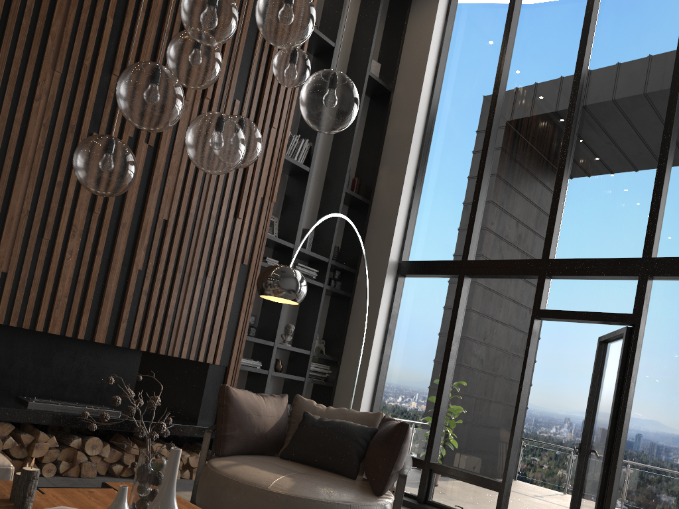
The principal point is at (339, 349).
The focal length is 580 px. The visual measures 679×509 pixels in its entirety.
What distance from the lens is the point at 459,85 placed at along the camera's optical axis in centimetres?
646

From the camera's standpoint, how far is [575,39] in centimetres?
556

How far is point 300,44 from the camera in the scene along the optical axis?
84.4 inches

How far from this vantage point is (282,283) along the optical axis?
3496mm

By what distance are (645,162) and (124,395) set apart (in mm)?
4621

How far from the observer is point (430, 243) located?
20.8 ft

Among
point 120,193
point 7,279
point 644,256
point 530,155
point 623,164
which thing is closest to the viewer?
point 120,193

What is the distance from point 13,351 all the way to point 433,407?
3.81 m

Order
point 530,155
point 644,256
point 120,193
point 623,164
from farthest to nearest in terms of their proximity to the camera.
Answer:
point 530,155 > point 623,164 > point 644,256 > point 120,193

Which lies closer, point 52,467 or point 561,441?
point 52,467

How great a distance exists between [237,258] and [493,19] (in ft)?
12.8

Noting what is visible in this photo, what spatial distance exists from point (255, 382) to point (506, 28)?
14.8 ft

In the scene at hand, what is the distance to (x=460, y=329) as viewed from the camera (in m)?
5.87

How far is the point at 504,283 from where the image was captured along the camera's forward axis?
5.62 metres

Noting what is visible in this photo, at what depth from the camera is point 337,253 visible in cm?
654

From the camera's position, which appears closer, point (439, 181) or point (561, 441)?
point (439, 181)

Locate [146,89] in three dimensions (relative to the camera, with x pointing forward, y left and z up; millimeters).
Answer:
(2007, 666, 897)

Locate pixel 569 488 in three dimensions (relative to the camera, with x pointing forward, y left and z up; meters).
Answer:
(9.36, -3.72, -2.25)

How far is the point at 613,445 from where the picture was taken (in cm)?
466

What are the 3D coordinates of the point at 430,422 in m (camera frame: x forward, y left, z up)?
(5.93, -0.92, -0.75)

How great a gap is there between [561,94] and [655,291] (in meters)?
2.21

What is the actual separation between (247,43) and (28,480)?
438 centimetres

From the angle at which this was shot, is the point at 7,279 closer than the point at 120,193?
No
